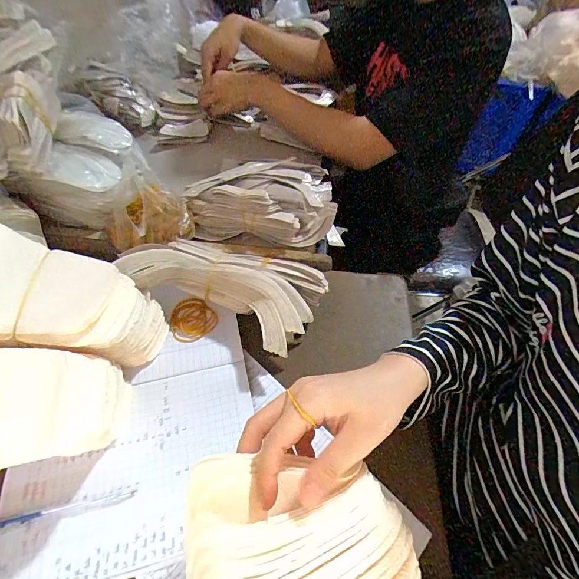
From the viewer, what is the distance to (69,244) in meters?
0.499

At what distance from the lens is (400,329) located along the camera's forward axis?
44.8cm

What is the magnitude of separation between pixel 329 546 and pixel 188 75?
1033 millimetres

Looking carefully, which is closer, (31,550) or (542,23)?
(31,550)

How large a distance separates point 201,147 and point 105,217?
0.923 feet

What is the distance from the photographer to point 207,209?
515 mm

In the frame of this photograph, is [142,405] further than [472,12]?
No

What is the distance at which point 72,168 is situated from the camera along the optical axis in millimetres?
475

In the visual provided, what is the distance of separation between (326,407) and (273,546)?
8.7 cm

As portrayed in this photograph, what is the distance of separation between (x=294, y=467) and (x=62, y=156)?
51.6 cm

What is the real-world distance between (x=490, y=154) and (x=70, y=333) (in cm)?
165.3

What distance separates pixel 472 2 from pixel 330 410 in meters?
0.767

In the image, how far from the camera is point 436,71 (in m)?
0.691

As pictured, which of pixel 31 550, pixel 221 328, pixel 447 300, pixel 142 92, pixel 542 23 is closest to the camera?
pixel 31 550

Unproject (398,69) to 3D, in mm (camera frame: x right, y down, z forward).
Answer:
(221, -446, 677)

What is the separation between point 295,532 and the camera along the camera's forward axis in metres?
0.206

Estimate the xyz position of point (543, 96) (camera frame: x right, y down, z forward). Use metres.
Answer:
(0.969, -0.736, 1.275)

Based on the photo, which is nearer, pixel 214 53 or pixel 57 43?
pixel 57 43

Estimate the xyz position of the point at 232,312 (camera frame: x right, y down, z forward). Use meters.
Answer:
(-0.075, 0.031, 0.440)

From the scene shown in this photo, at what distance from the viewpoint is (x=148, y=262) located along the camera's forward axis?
1.285 feet

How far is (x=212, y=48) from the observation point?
72.7 cm

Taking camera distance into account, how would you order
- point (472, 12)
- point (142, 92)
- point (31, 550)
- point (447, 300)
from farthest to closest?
point (447, 300), point (142, 92), point (472, 12), point (31, 550)

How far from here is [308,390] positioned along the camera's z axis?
0.248 meters
